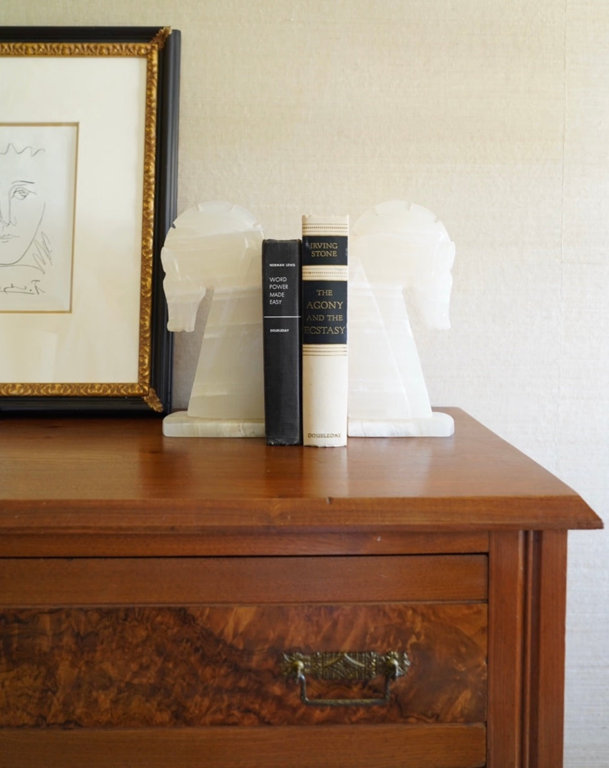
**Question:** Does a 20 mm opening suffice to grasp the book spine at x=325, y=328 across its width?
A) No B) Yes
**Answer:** A

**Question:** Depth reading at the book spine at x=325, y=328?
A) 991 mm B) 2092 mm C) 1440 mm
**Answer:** A

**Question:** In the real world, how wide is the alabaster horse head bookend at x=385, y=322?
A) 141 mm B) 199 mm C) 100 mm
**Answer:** C

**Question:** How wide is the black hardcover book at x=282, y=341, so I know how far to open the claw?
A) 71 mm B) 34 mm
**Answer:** B

